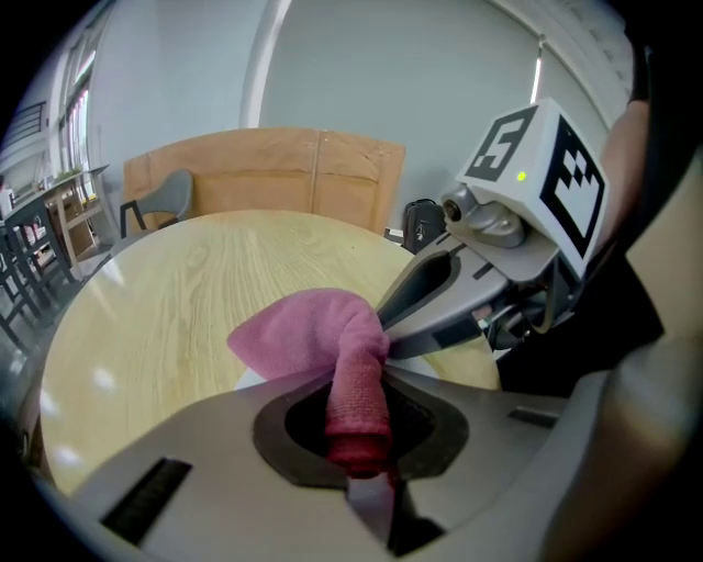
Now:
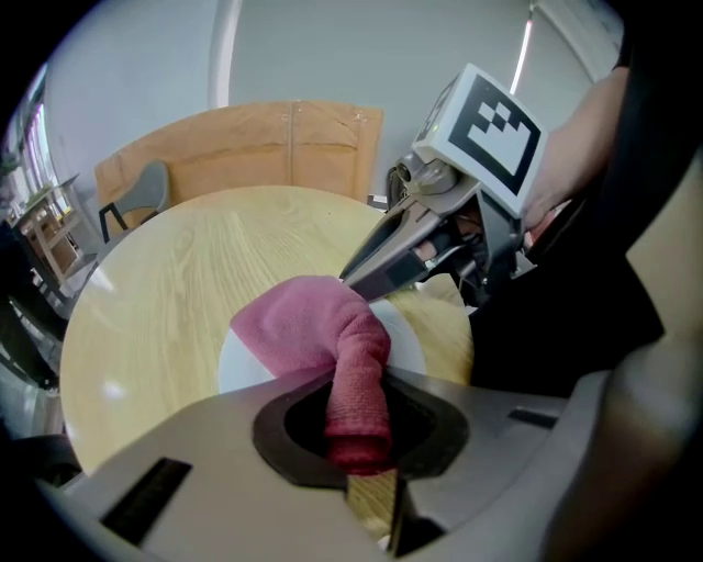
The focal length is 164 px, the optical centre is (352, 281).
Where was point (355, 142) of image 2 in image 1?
[376, 176]
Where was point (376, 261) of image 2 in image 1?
[422, 321]
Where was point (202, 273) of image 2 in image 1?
[212, 300]
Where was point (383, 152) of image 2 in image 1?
[403, 187]
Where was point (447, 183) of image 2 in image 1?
[515, 238]
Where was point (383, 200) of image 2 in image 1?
[399, 234]
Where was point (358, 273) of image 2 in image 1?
[398, 330]
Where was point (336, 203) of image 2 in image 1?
[359, 237]
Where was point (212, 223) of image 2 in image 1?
[230, 243]
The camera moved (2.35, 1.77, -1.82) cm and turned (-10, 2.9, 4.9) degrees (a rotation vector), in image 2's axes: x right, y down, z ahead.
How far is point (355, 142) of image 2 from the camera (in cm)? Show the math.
Match in image 1: (376, 176)
Lens distortion: too large to triangulate
Depth by eye: about 65.8 cm
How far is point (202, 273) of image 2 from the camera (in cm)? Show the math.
Match in image 1: (212, 300)
Lens distortion: too large to triangulate
Depth by eye: about 15.5 cm
